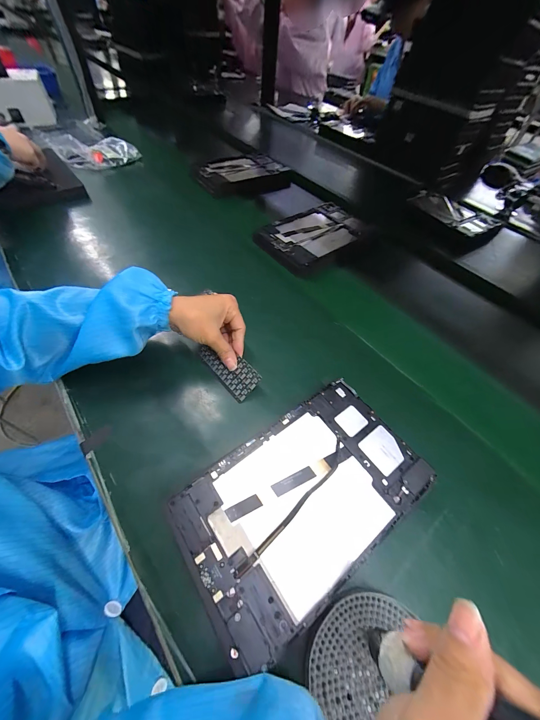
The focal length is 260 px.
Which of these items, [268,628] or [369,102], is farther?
[369,102]

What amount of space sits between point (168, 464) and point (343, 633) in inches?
8.83

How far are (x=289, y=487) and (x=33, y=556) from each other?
241 mm

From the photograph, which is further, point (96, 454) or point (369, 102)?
point (369, 102)

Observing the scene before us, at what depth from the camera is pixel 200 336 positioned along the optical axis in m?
0.33

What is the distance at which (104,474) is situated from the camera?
288mm

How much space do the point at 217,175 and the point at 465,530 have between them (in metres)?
0.85

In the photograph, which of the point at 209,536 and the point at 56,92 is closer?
the point at 209,536

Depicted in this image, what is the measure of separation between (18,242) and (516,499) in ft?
3.00

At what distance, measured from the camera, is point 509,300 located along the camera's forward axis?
2.223 ft

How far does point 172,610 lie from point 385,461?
0.814 feet

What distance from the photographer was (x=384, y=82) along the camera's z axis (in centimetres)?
140.8

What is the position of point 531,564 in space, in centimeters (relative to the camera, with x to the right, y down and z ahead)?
(26.2, 20.5, 26.5)

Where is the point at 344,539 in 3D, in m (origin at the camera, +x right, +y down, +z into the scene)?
(0.074, 0.177, 0.260)

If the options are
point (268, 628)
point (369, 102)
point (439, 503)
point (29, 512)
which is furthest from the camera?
point (369, 102)

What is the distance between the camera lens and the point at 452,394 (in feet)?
1.31

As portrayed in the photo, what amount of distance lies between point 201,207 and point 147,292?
0.60 m

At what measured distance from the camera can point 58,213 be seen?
1.807 feet

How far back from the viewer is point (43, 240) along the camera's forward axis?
0.54 metres

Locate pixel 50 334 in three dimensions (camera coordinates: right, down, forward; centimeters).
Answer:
(-24.6, -2.8, 29.5)

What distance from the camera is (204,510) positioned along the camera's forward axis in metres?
0.25

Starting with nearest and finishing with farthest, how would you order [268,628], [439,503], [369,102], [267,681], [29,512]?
1. [267,681]
2. [268,628]
3. [29,512]
4. [439,503]
5. [369,102]

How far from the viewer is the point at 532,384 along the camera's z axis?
0.50m
